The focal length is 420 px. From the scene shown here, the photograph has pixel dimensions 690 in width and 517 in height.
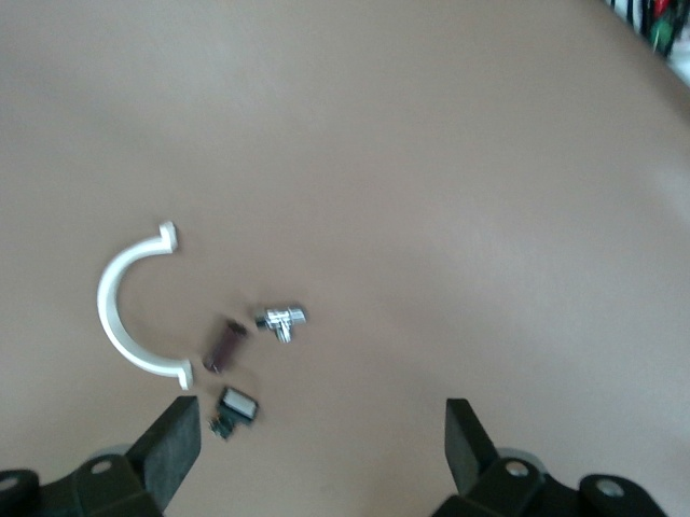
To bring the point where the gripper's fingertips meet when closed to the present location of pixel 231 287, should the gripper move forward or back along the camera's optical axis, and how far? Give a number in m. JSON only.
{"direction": "forward", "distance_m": 0.343}

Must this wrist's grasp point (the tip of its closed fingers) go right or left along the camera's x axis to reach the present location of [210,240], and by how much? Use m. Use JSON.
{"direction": "left", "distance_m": 0.152}

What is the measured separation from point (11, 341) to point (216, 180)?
32.2cm

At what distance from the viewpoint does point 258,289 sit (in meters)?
0.509

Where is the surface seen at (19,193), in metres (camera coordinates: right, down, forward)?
(-0.369, -0.079, 0.466)

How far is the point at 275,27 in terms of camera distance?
44.6 centimetres

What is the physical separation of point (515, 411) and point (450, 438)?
49.8 cm

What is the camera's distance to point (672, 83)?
1.600 ft

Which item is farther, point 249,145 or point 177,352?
point 177,352

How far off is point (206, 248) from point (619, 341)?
21.77 inches

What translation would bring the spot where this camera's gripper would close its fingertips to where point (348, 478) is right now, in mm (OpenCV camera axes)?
(11, 239, 416)

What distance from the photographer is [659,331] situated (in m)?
0.561

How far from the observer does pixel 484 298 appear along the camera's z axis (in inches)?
20.97

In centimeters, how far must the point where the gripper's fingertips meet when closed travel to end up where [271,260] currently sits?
35.4

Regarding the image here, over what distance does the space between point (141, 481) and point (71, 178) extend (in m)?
0.463

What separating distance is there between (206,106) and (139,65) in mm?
80

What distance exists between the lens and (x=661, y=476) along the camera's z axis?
2.026 feet

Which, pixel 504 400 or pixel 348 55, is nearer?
pixel 348 55

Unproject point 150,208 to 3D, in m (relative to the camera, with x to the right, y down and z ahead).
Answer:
(-0.228, -0.063, 0.480)

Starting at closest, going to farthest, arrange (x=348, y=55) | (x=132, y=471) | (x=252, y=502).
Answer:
(x=132, y=471), (x=348, y=55), (x=252, y=502)

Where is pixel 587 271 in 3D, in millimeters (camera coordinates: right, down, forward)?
(307, 11, 534)

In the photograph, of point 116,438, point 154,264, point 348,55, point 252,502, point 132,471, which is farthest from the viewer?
point 252,502

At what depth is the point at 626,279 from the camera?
541 millimetres

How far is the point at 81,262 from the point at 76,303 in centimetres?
5.2

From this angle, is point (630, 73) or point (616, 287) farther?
point (616, 287)

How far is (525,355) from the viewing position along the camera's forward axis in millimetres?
555

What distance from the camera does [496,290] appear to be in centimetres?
53.1
